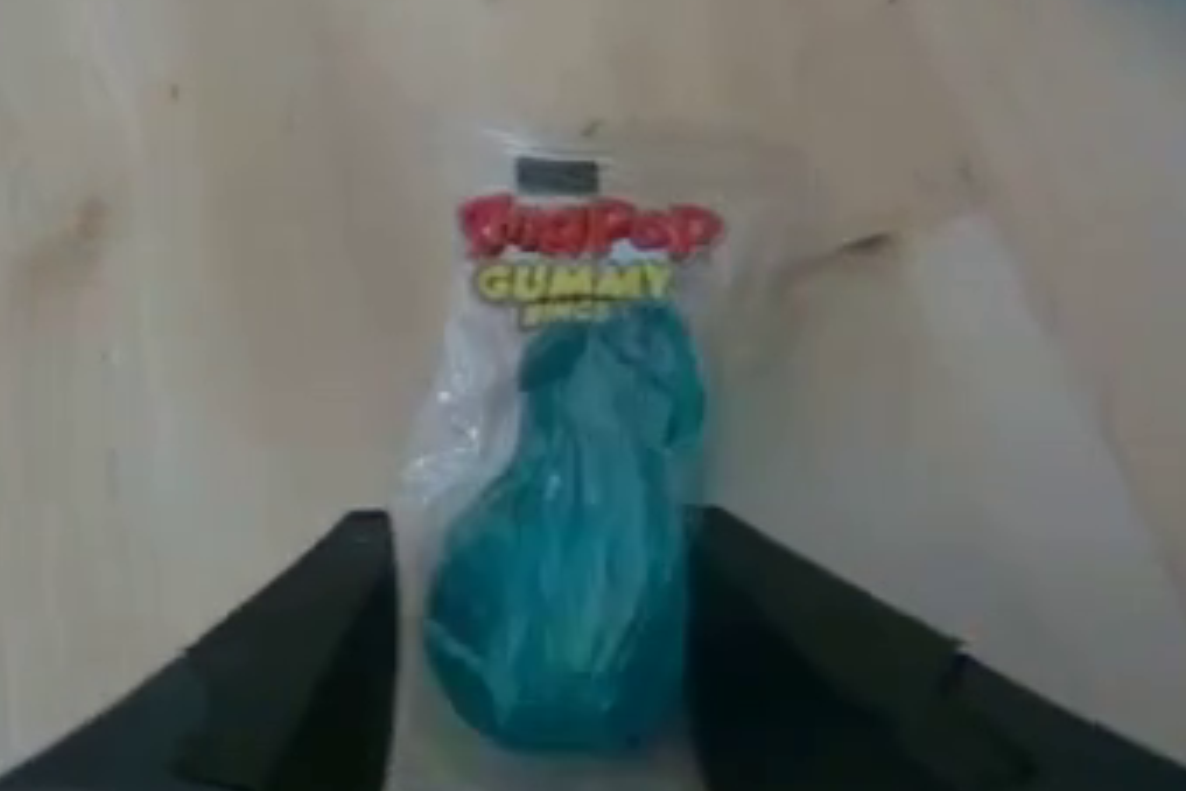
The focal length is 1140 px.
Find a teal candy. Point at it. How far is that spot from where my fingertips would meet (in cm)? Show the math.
Where the fingertips would meet: at (538, 559), depth ≈ 11.0 cm
Teal candy: at (558, 593), depth ≈ 9.3 cm
Forward = object depth − fingertip depth = 9.3 − 11.0 = -1.7 cm
Right of the fingertips ≈ 0.0 cm
Down from the fingertips ≈ 0.0 cm
Distance = √(forward² + right² + down²) = √((-1.7)² + 0.0² + 0.0²) = 1.7 cm
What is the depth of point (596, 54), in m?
0.130
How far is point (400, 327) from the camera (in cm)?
12.4
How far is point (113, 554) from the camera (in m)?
0.121
